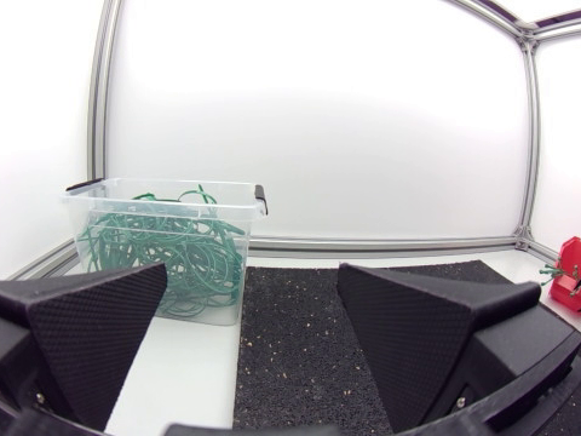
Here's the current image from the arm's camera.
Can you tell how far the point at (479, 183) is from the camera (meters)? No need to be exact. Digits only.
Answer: 0.69
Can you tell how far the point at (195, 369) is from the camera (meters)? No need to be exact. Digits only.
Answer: 0.26
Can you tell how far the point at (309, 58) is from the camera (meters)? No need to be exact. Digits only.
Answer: 0.55
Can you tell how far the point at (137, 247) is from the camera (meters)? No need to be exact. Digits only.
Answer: 0.30
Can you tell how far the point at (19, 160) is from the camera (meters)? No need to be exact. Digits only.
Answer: 0.28
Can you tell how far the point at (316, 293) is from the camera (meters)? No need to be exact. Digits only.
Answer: 0.45
